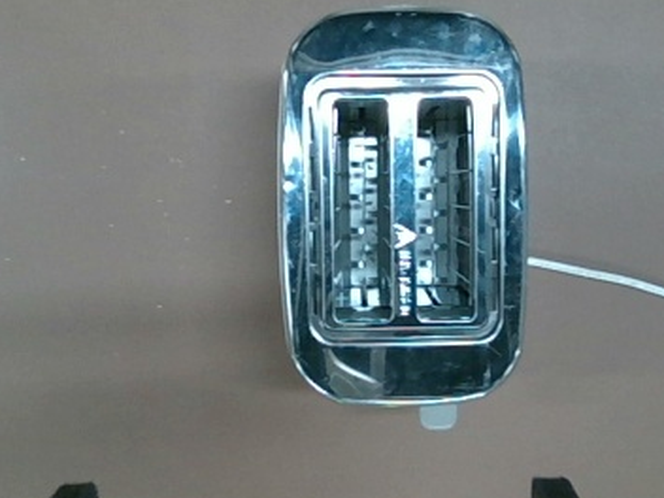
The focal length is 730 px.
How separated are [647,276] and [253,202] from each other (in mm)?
350

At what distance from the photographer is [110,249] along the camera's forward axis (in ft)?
2.116

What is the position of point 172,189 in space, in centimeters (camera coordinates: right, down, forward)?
(-13.7, -5.2, 63.8)

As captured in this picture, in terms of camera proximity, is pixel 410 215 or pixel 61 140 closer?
pixel 410 215

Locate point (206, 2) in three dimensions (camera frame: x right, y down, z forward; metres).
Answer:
(-0.107, -0.211, 0.624)

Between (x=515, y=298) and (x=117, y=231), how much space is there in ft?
1.174

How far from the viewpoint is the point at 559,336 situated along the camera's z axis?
0.635 m

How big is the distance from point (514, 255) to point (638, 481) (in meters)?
0.322

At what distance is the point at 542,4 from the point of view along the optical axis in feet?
2.009

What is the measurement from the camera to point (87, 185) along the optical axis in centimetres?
64.1

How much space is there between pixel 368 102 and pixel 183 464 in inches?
14.95

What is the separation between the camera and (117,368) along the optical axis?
65.3cm

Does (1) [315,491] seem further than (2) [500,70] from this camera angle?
Yes

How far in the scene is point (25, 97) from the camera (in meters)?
0.637

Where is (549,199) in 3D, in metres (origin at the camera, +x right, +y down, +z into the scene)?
(0.190, -0.044, 0.626)

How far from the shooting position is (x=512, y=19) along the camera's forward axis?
0.614 metres

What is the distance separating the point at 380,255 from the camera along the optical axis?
20.10 inches

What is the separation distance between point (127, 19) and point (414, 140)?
1.034ft

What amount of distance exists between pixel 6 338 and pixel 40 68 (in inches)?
9.35

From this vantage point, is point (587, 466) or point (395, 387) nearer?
point (395, 387)

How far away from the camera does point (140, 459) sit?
0.660 meters
